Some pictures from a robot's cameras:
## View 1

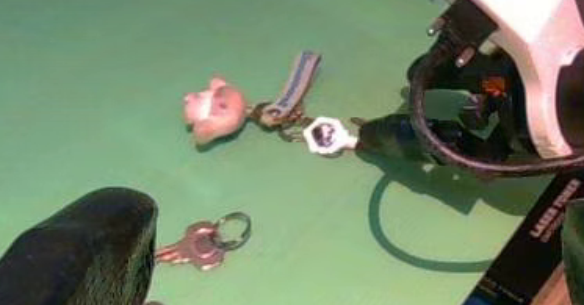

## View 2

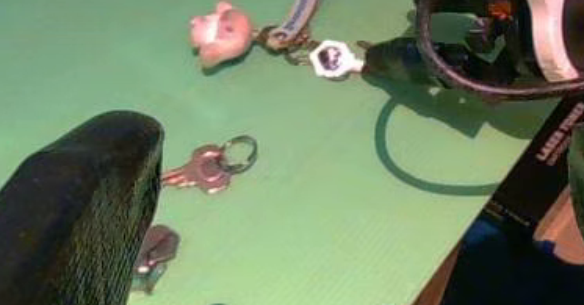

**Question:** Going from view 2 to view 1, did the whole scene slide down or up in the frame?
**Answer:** down

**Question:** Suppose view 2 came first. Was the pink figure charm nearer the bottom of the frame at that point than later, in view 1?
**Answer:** no

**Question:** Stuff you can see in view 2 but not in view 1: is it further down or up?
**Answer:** down

